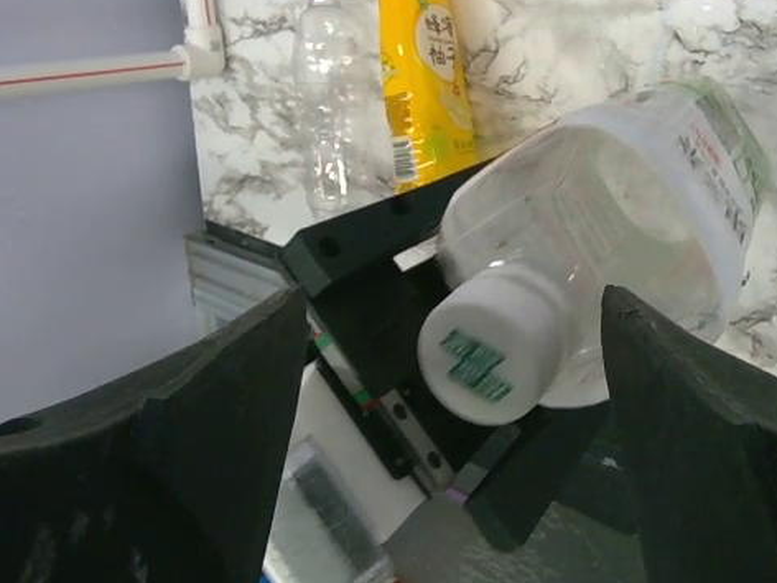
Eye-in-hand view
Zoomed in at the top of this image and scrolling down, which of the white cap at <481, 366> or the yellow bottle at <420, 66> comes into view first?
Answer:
the yellow bottle
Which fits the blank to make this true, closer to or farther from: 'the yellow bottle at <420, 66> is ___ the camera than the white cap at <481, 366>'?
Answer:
farther from
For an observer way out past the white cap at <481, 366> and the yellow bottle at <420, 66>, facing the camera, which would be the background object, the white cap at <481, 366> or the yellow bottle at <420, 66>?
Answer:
the white cap
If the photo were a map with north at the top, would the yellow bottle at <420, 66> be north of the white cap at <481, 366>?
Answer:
yes
